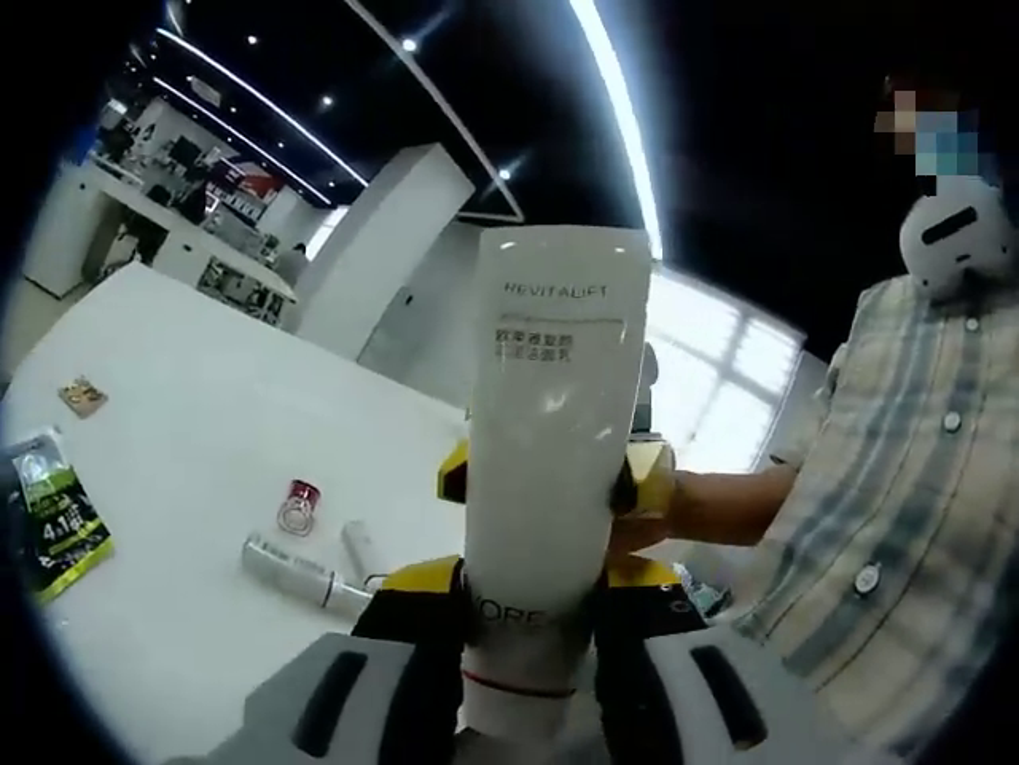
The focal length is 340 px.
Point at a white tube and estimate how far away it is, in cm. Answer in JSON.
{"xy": [564, 287], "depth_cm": 7.7}
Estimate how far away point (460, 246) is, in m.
3.531
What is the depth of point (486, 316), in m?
0.082
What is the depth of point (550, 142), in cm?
210.7
